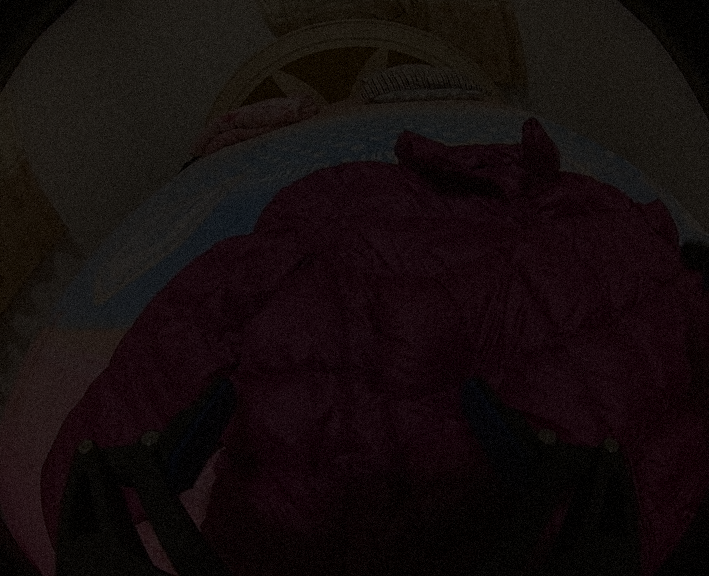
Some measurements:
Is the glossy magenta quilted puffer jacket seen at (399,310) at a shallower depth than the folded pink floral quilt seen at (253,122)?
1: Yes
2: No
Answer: 1: Yes
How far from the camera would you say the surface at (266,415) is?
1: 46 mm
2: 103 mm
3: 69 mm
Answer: 2: 103 mm
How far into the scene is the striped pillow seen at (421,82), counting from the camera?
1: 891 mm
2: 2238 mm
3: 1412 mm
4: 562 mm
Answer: 1: 891 mm
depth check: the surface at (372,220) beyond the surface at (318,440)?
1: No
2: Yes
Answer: 2: Yes
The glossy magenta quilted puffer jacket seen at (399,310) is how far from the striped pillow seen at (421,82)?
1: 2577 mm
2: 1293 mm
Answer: 2: 1293 mm
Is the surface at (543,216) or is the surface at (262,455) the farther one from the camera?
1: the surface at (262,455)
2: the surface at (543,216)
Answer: 2: the surface at (543,216)
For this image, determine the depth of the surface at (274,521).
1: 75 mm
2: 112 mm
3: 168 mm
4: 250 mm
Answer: 1: 75 mm
